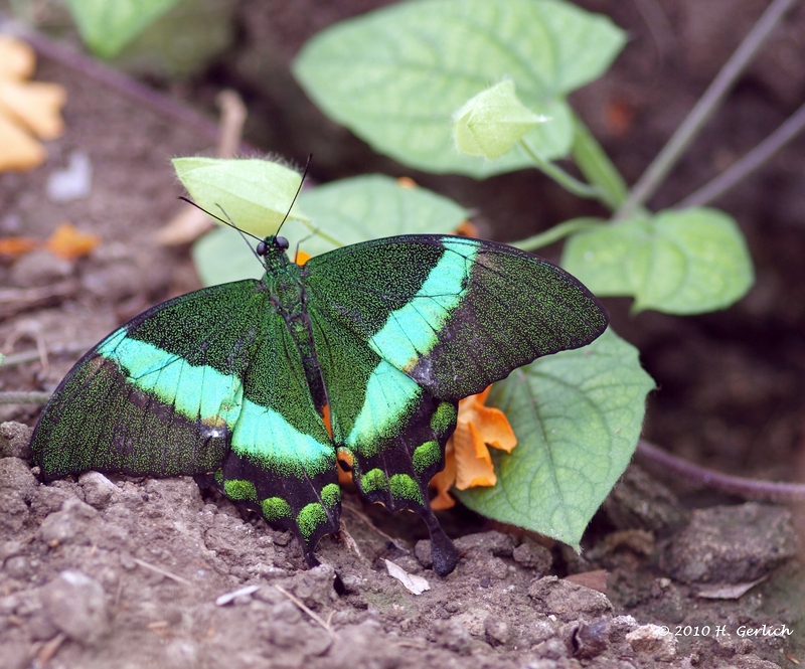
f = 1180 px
1. Looking at this photo, what's the depth of the bud-like leaf at column 242, row 190 (inches)? Tell me briefly.
The bud-like leaf at column 242, row 190 sits about 6.9 in away.
2. how far apart the green leaf at column 334, row 224 and the stone at column 732, row 544
(in inches) Tell me briefly.
I get 3.5 in.
3. Is it the stone at column 732, row 544 or the green leaf at column 334, row 224 that's farther from the camera? Tell me briefly.
The green leaf, it's more distant.
4. distance from camera to the spot at pixel column 304, row 286 (inches)? Tell me briefly.
Maybe 6.7 in.
